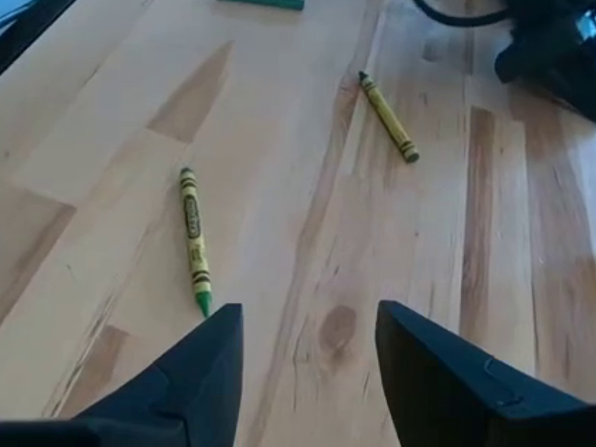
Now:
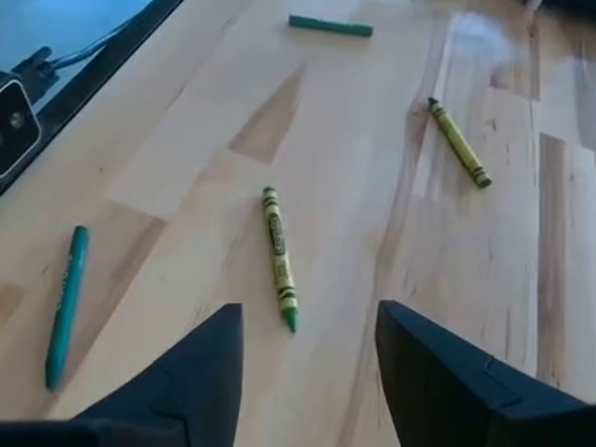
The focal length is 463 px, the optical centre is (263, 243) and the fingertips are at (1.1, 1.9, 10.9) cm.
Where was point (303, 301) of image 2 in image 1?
[217, 284]
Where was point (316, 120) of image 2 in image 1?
[241, 96]
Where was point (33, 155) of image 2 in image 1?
out of view
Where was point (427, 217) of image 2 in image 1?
[353, 193]
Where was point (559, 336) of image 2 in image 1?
[482, 308]
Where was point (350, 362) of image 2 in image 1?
[268, 344]
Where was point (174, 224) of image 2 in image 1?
[83, 210]
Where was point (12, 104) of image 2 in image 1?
out of view
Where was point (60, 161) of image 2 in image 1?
out of view
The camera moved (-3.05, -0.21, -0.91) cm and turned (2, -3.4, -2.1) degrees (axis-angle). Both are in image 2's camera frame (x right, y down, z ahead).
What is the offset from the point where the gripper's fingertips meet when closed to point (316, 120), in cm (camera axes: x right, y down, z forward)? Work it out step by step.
Same point in image 1: (241, 96)
Lens distortion: small
Without the rotation = (241, 96) rotated by (-2, 3.4, 2.1) degrees = (274, 114)
Shift in x = 274 - 316 = -42 px
Pixels from centre = 274 - 263 = 11 px
Depth = (focal length * move right - pixels from centre * move ahead) / shift = (463 * (-3.05) - 11 * (-0.91)) / (-42) = (-1412.15 - (-10.01)) / (-42) = -1402.14 / (-42) = 33.4 cm
Right of the camera = (x - centre x) * depth / focal length = (316 - 263) * 33.4 / 463 = 3.8 cm
Down from the camera = (y - centre y) * depth / focal length = (120 - 243) * 33.4 / 463 = -8.9 cm
From the fingertips = (right, down, depth) - fingertips = (3.8, -8.9, 33.4) - (1.1, 1.9, 10.9) = (2.7, -10.8, 22.5) cm
Is that point where the fingertips would close? no
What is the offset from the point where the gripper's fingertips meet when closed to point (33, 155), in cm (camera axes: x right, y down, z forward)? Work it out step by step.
Same point in image 1: out of view, so can't triangulate
Depth by eye: about 26.9 cm
Right of the camera = (x - centre x) * depth / focal length = (33 - 263) * 26.9 / 463 = -13.4 cm
Down from the camera = (y - centre y) * depth / focal length = (155 - 243) * 26.9 / 463 = -5.1 cm
From the fingertips = (right, down, depth) - fingertips = (-13.4, -5.1, 26.9) - (1.1, 1.9, 10.9) = (-14.5, -7.0, 16.0) cm
Is that point where the fingertips would close? no
